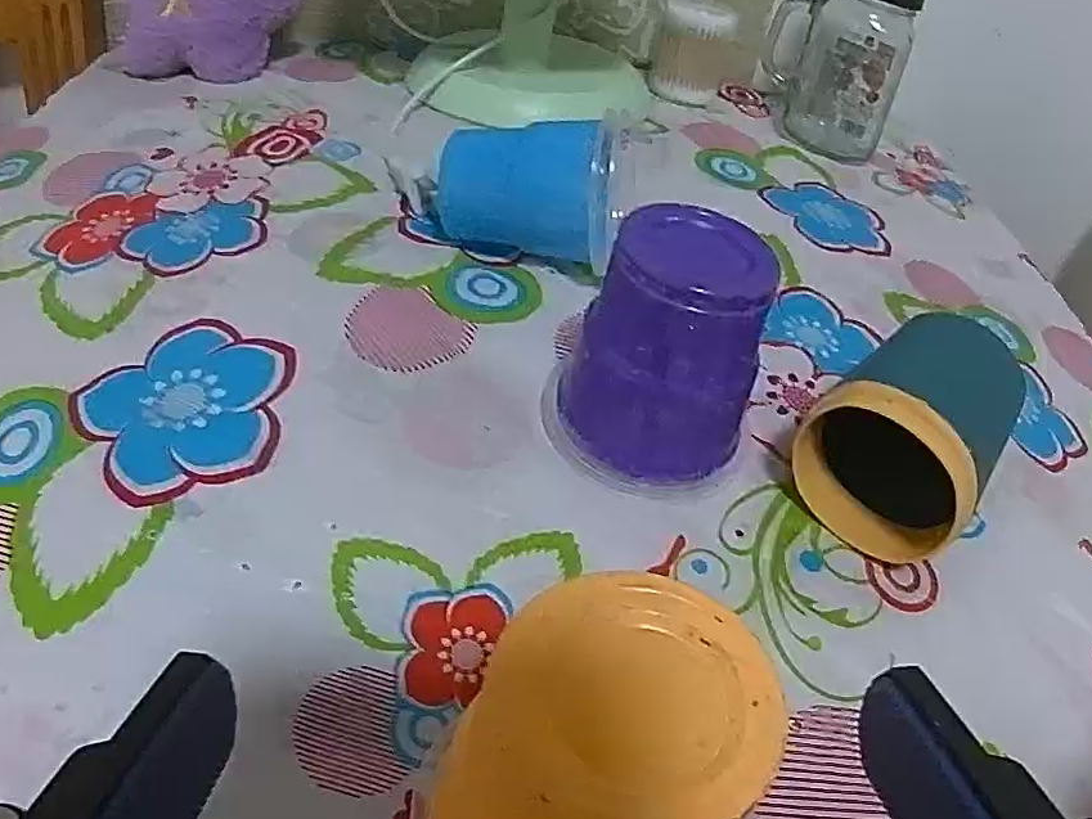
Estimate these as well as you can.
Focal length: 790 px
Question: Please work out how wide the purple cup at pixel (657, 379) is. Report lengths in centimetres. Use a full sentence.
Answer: The real-world width of the purple cup at pixel (657, 379) is close to 5.8 centimeters.

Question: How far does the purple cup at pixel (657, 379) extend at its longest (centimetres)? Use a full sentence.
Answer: Measured along its longest side, the purple cup at pixel (657, 379) is about 9.4 centimeters.

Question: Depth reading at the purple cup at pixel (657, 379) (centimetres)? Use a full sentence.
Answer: The depth of the purple cup at pixel (657, 379) is 24.3 centimeters.

